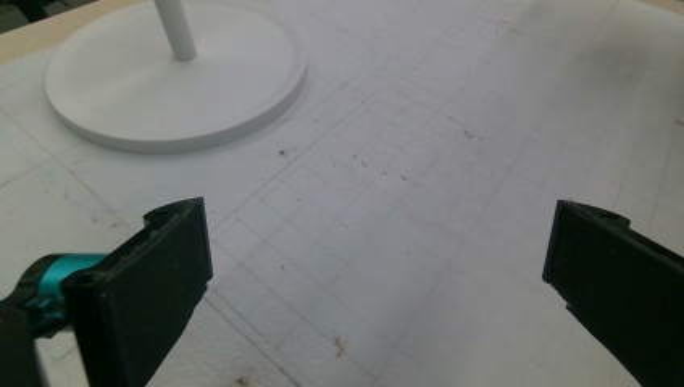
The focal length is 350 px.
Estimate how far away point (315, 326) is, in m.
0.184
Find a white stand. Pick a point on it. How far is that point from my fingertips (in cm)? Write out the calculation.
Where the fingertips would meet: pixel (371, 216), depth: about 11.4 cm
White stand: pixel (149, 100), depth: about 26.4 cm
Forward = object depth - fingertip depth = 26.4 - 11.4 = 15.0 cm
Right of the fingertips: about -15.6 cm
Down from the fingertips: about -7.8 cm
Total distance = sqrt(forward^2 + right^2 + down^2) = sqrt(15.0^2 + (-15.6)^2 + (-7.8)^2) = 23.0 cm
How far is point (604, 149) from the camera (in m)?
0.280
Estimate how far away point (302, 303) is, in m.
0.190
